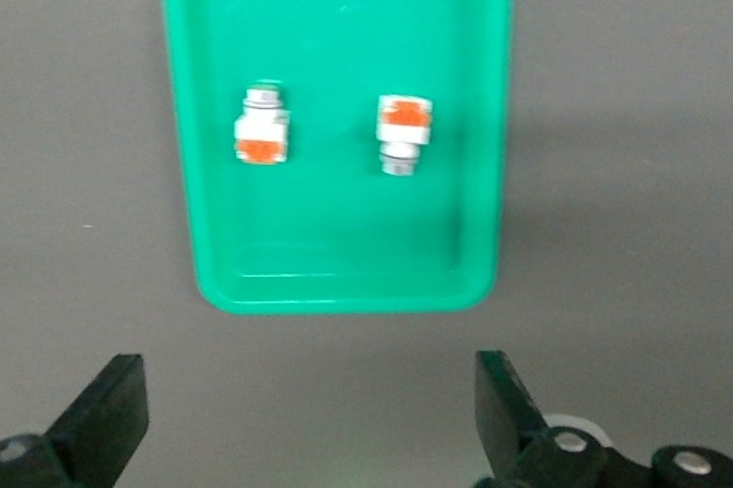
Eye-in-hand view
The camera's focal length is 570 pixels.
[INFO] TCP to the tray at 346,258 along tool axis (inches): 14.0
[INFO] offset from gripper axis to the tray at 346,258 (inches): 0.3 to the right / 1.8 down
